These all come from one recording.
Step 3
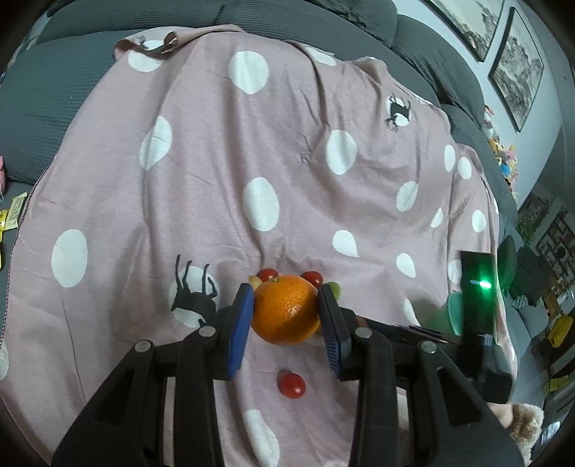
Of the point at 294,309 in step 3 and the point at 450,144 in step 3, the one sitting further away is the point at 450,144 in step 3.
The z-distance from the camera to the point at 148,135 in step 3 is 0.223 meters.
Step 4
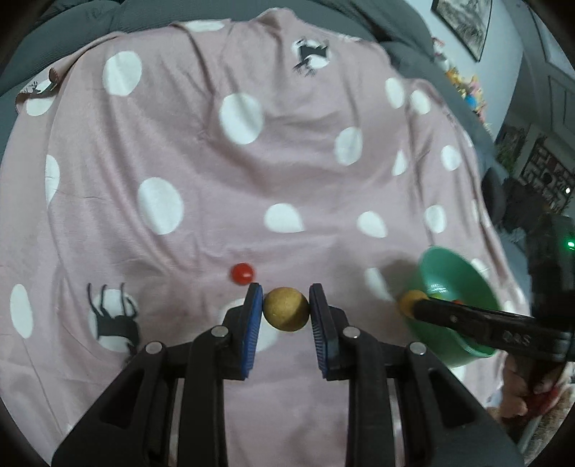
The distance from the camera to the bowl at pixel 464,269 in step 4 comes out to 0.308 meters.
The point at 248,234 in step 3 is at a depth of 0.290 meters.
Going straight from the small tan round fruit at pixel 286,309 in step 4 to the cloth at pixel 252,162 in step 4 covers 0.239 meters.
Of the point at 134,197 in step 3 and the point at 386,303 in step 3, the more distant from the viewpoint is the point at 386,303 in step 3.
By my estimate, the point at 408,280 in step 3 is 0.447 meters from the camera.
